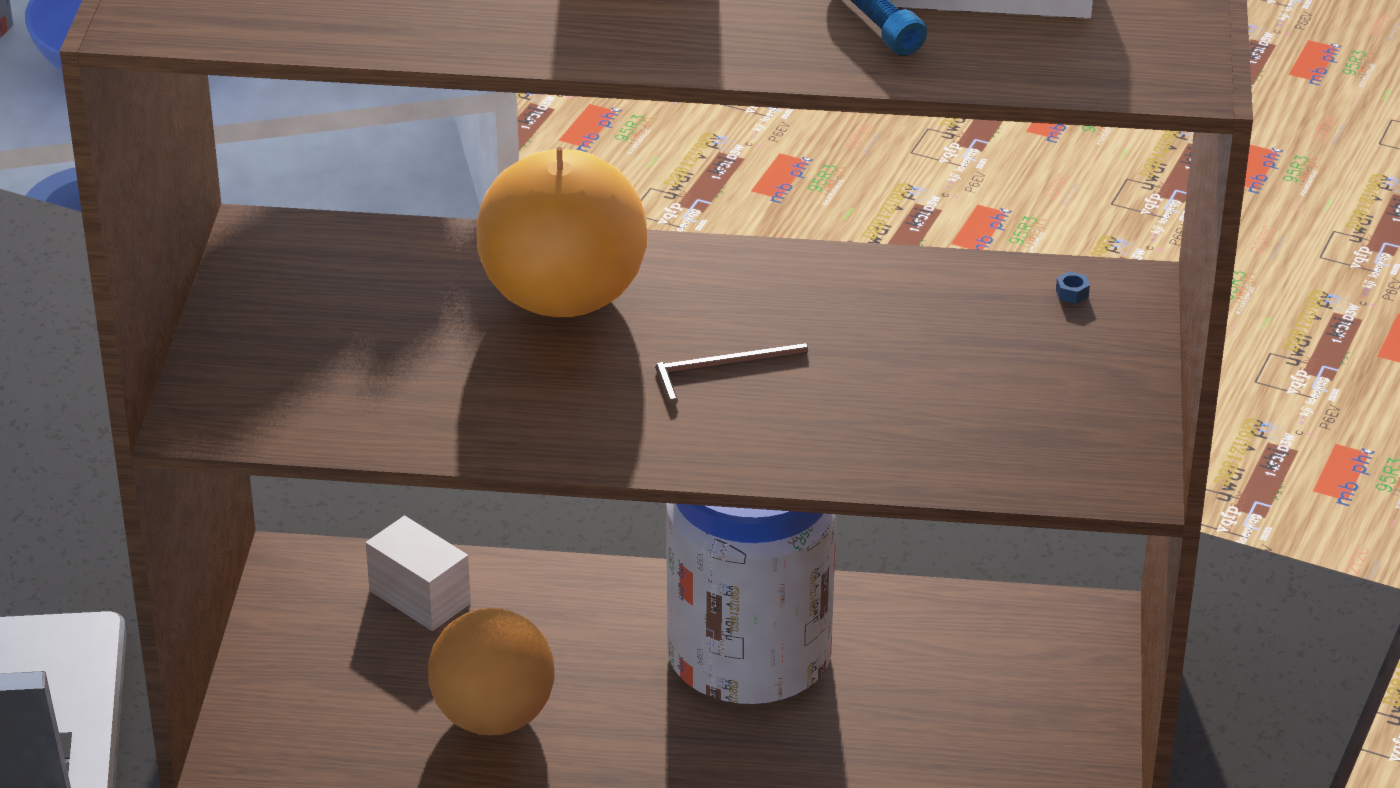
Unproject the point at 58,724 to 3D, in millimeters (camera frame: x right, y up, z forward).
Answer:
(-288, -148, 1517)

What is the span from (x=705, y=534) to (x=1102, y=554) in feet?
0.795

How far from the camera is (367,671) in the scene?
1552 millimetres

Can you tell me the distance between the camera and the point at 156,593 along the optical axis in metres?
1.430

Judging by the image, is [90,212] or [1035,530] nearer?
[90,212]

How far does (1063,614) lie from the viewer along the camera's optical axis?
62.36 inches

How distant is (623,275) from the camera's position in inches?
55.80

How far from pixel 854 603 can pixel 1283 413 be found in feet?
5.204

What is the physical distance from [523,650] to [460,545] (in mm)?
141

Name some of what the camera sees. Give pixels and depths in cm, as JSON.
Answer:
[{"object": "jar", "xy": [749, 600], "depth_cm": 148.8}, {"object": "block", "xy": [418, 573], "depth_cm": 155.9}]

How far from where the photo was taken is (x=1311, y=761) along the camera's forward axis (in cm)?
151.8

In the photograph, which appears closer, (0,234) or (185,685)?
(185,685)

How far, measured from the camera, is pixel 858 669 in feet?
5.100

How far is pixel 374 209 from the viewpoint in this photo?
2.705 m

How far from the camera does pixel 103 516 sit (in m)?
1.646

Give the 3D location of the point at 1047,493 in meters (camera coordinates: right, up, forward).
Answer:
(0.139, -0.040, 1.354)

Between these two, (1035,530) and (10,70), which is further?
(10,70)

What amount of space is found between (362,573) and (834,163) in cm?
186.1
